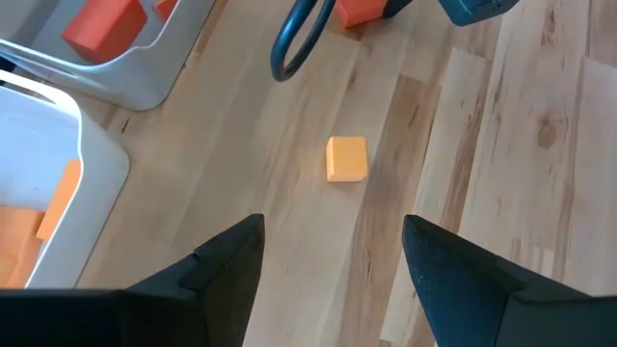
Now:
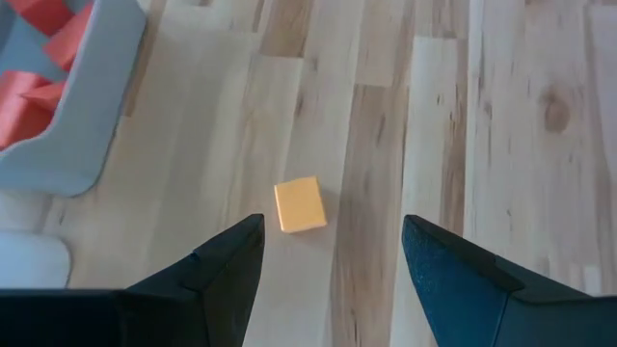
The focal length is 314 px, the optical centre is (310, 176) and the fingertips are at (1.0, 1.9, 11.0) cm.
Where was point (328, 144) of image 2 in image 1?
[370, 116]
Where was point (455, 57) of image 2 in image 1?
[481, 72]
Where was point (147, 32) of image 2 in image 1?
out of view
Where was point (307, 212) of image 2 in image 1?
[353, 163]
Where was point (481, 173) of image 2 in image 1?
[484, 166]
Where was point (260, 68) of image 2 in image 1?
[324, 40]
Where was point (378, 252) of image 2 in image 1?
[396, 210]
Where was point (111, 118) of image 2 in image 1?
[185, 49]
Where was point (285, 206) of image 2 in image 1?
[336, 155]
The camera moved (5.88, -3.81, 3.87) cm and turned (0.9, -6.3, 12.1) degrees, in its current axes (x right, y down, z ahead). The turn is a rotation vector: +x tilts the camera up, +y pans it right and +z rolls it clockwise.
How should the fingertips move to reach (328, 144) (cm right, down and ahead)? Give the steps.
Same point in image 1: (370, 116)
Lens distortion: small
With the camera's turn undone = (370, 116) rotated by (-0.9, 6.3, -12.1) degrees = (392, 104)
Disparity in x = 392 - 328 = 64 px
Pixels from centre = 392 - 310 = 82 px
Depth = (focal length * move right - pixels from centre * move ahead) / disparity = (314 * 5.88 - 82 * 3.87) / 64 = (1846.32 - 317.34) / 64 = 1528.98 / 64 = 23.9 cm
Right of the camera = (x - centre x) * depth / focal length = (328 - 310) * 23.9 / 314 = 1.4 cm
Down from the camera = (y - centre y) * depth / focal length = (144 - 176) * 23.9 / 314 = -2.4 cm
Offset = (right, down, depth) - fingertips = (1.4, -2.4, 23.9) - (1.0, 1.9, 11.0) = (0.4, -4.3, 12.9) cm
Between the fingers? no
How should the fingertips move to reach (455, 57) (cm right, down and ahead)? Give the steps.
Same point in image 1: (481, 72)
Lens distortion: small
With the camera's turn undone = (481, 72) rotated by (-0.9, 6.3, -12.1) degrees = (500, 32)
Disparity in x = 500 - 455 = 45 px
Pixels from centre = 500 - 310 = 190 px
Depth = (focal length * move right - pixels from centre * move ahead) / disparity = (314 * 5.88 - 190 * 3.87) / 45 = (1846.32 - 735.3) / 45 = 1111.02 / 45 = 24.7 cm
Right of the camera ~ 11.5 cm
Down from the camera ~ -9.5 cm
Offset = (right, down, depth) - fingertips = (11.5, -9.5, 24.7) - (1.0, 1.9, 11.0) = (10.5, -11.4, 13.7) cm
Between the fingers? no
